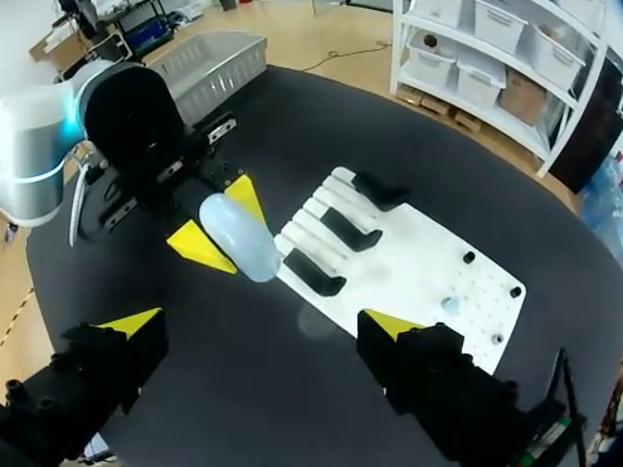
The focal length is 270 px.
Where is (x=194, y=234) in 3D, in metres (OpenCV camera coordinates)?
(-0.067, 0.001, 0.142)

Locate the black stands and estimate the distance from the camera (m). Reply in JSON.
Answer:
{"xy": [315, 275], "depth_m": 0.254}

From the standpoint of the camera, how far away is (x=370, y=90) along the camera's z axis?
5.167ft

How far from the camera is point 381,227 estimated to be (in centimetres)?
29.5

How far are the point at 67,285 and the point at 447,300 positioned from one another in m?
0.533

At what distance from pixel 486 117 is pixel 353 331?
159.9cm

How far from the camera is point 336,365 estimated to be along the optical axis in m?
0.240

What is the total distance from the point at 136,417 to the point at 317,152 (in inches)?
16.68

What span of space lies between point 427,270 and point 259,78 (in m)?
0.456

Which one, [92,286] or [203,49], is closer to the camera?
[92,286]

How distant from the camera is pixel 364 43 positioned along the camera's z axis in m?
1.902

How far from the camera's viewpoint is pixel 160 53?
2.256m

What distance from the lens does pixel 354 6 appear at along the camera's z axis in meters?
2.396

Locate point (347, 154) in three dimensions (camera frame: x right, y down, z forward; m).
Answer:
(0.052, -0.108, 0.354)

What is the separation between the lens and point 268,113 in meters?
0.406

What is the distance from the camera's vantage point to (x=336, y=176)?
0.329m

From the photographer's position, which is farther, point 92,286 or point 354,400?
point 92,286

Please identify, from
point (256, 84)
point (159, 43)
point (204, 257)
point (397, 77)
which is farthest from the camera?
point (159, 43)
